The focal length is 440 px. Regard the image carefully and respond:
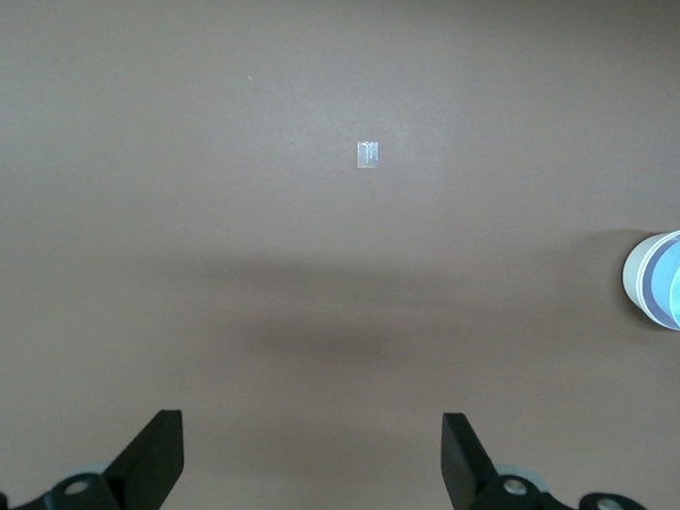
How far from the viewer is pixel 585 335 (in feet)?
1.84

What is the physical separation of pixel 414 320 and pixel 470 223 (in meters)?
0.14

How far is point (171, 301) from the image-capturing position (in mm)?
551

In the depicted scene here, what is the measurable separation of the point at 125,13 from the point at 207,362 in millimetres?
425

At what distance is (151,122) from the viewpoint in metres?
0.51

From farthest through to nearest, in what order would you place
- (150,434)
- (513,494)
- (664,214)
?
1. (664,214)
2. (150,434)
3. (513,494)

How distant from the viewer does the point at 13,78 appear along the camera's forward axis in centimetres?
50.6

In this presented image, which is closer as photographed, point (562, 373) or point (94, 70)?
point (94, 70)

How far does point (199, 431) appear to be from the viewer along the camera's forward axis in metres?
0.58

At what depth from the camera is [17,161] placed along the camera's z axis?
0.52m

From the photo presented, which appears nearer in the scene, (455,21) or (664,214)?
(455,21)

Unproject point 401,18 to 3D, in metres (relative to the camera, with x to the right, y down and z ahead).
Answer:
(0.070, -0.269, 0.498)

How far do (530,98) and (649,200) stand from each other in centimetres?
19.6

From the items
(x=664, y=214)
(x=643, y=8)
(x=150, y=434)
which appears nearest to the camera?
(x=150, y=434)

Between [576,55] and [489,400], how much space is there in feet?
1.43

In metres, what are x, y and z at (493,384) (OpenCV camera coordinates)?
(0.200, 0.169, 0.571)

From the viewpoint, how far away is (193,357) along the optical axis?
0.56m

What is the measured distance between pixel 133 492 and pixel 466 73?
1.700 ft

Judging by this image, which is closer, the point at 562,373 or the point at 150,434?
the point at 150,434

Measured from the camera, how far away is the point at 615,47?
503 millimetres

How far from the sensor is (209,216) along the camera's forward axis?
0.53 metres

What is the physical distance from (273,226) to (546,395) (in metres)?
0.42

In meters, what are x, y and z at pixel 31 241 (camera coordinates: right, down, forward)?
(-0.379, -0.017, 0.537)
